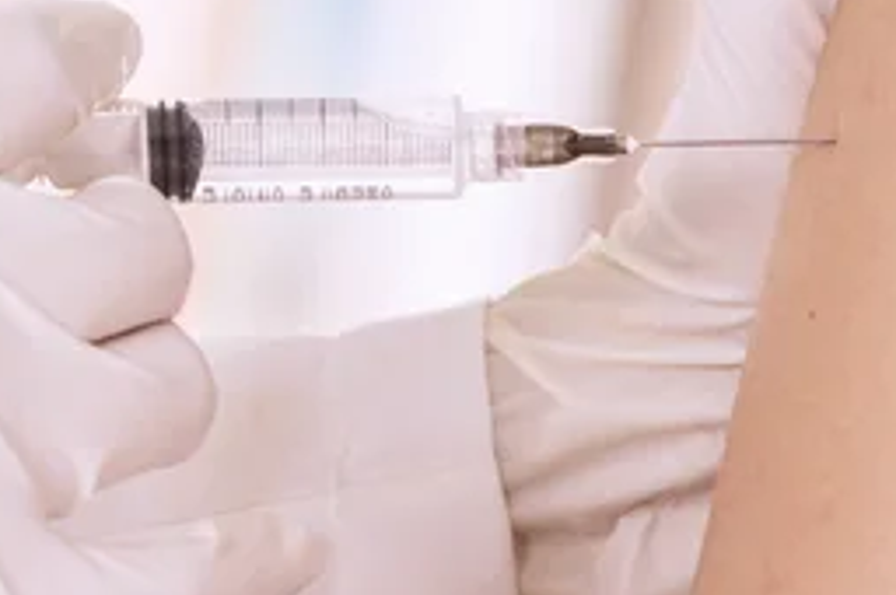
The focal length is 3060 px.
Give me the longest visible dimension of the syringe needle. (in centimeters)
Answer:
4.7cm.
